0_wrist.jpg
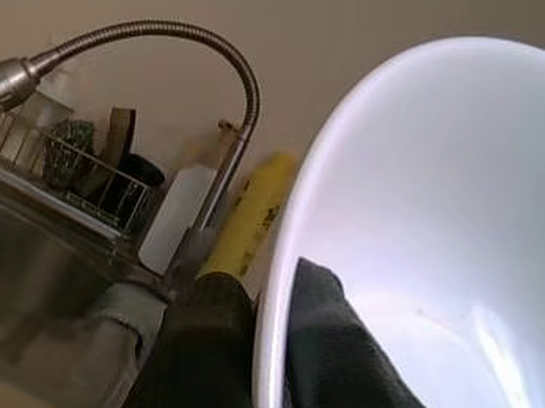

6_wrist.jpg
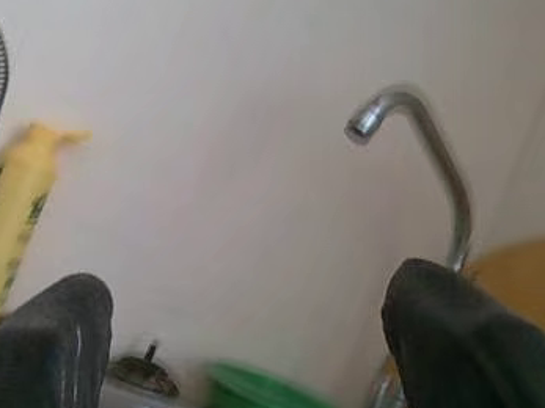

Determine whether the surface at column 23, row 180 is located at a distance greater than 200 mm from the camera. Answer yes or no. yes
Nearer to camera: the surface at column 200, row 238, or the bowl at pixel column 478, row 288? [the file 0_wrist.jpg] bowl at pixel column 478, row 288
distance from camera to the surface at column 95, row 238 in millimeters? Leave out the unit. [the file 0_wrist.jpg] 706
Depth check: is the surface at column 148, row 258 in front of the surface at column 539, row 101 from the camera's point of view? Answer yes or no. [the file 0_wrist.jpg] no
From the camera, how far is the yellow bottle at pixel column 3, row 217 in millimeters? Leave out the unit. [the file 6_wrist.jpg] 521
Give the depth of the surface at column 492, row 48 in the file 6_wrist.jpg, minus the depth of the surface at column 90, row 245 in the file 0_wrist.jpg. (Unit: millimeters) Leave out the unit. 201
